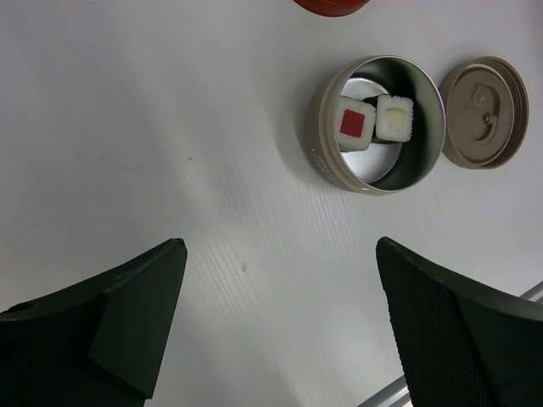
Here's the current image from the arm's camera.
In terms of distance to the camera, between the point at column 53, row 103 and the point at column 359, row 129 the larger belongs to the point at column 359, row 129.
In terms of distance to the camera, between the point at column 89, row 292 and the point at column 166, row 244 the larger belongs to the point at column 166, row 244.
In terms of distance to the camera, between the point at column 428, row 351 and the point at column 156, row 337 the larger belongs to the point at column 156, row 337.
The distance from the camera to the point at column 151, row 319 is 11.2 cm.
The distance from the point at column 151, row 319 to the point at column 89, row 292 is 3.2 cm.
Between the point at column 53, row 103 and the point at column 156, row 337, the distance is 20.4 cm.
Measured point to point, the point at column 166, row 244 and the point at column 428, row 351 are 10.0 cm apart.
